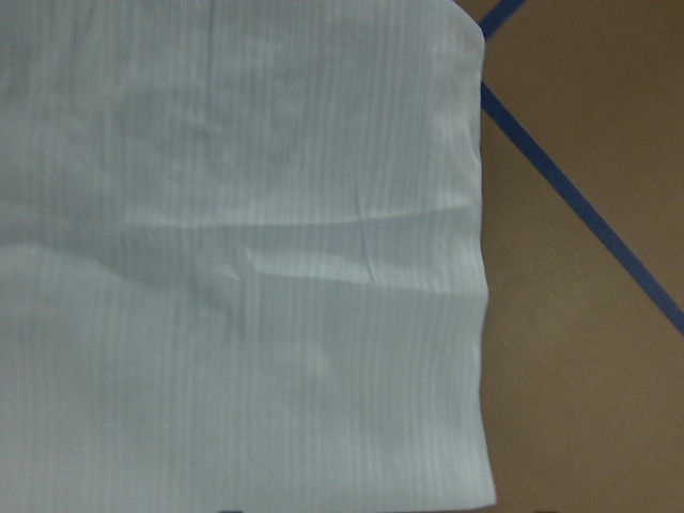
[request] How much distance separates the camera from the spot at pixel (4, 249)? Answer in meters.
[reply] 0.248 m.
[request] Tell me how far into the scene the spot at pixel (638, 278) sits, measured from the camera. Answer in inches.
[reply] 11.6 in.
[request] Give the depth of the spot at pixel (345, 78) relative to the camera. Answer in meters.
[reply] 0.260 m.
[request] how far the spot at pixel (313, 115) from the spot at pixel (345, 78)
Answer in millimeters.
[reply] 26 mm.
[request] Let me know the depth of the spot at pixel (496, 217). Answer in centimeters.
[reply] 28.1 cm.
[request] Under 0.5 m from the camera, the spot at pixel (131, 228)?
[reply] Yes.
